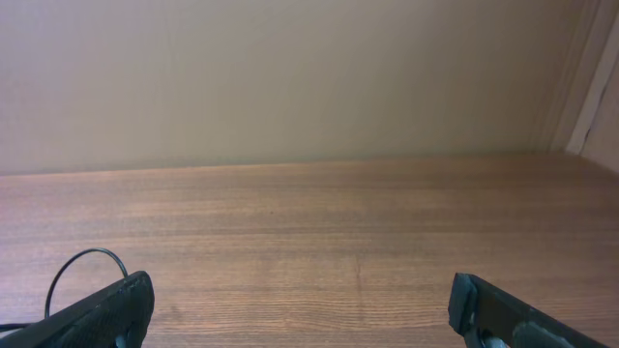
Operator: What distance separates the surface at [433, 177] from the camera?
[1] 0.381 meters [2] 0.547 meters [3] 0.787 meters
Robot: 2
Operator: Tell me the distance from the camera to the surface at [66, 242].
[1] 0.424 meters [2] 0.197 meters
Robot: 1
Operator: How far is the surface at [97, 115] from me, looking through this camera?
[1] 0.598 meters [2] 0.184 meters [3] 0.332 meters [4] 1.077 meters
Robot: 1
Operator: How far does the surface at [482, 306] sit from the surface at [613, 202]?
[1] 0.386 meters [2] 0.545 meters
Robot: 2
Operator: Pick the nearer of the surface at [125, 327] and the surface at [221, 175].
[1] the surface at [221, 175] [2] the surface at [125, 327]
Robot: 2
Operator: Distance of the surface at [613, 202] from the lens?
[1] 0.452 meters [2] 0.263 meters
Robot: 1
Operator: What's the depth of the surface at [482, 306] in this frame?
[1] 0.082 meters [2] 0.136 meters [3] 0.049 meters
Robot: 1
